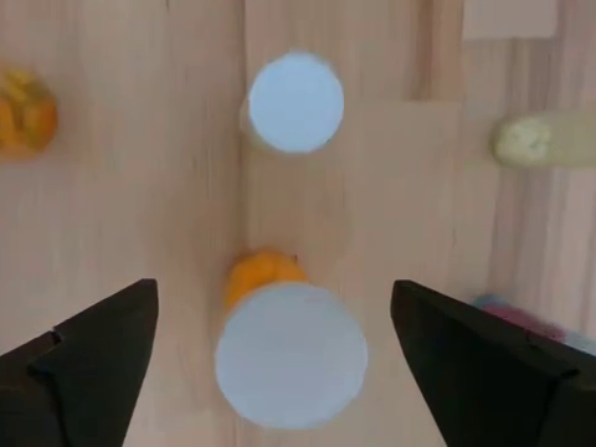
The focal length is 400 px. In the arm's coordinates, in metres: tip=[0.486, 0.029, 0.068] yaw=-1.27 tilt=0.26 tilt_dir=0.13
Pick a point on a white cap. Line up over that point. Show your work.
White cap: pixel (291, 354)
Where the gripper would land: (281, 292)
Offset right in the picture ~ 0.003 m
Offset up in the picture ~ -0.018 m
Picture right, in the arm's axes = (cos(yaw), sin(yaw)) = (cos(-1.27), sin(-1.27)) = (0.296, -0.955)
Picture up, in the arm's axes = (-sin(yaw), cos(yaw)) = (0.955, 0.296)
Move = offset right * picture right + offset up * picture up = 0.003 * (0.296, -0.955) + (-0.018) * (0.955, 0.296) = (-0.016, -0.008) m
Goal = tip + move = (0.486, 0.029) + (-0.016, -0.008) = (0.470, 0.021) m
Distance to move = sqrt((-0.016)**2 + (-0.008)**2) = 0.018 m
Lined up before the move (within 0.02 m)? 0.018 < 0.02, so yes
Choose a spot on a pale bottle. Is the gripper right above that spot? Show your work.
Pale bottle: pixel (549, 137)
Where the gripper would land: (281, 292)
Offset right in the picture ~ 0.110 m
Offset up in the picture ~ 0.048 m
Picture right, in the arm's axes = (cos(yaw), sin(yaw)) = (cos(-1.27), sin(-1.27)) = (0.296, -0.955)
Picture up, in the arm's axes = (-sin(yaw), cos(yaw)) = (0.955, 0.296)
Move = offset right * picture right + offset up * picture up = 0.110 * (0.296, -0.955) + 0.048 * (0.955, 0.296) = (0.078, -0.091) m
Goal = tip + move = (0.486, 0.029) + (0.078, -0.091) = (0.564, -0.062) m
Distance to move = sqrt(0.078**2 + (-0.091)**2) = 0.120 m
Lined up (within 0.02 m)? 0.120 >= 0.02, so no
